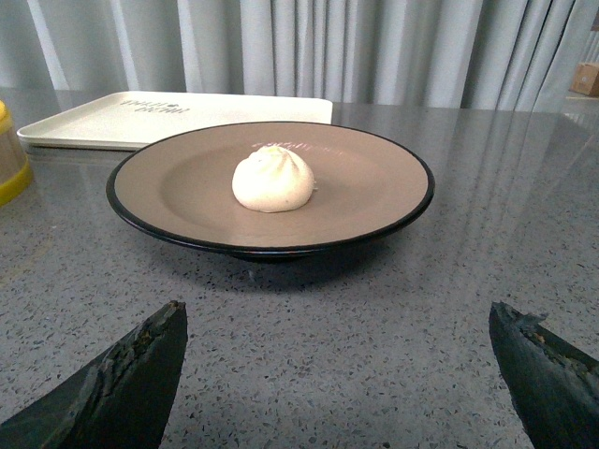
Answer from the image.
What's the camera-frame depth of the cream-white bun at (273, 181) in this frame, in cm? Maybe 24.7 cm.
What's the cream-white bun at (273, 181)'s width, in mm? Around 57 mm across.
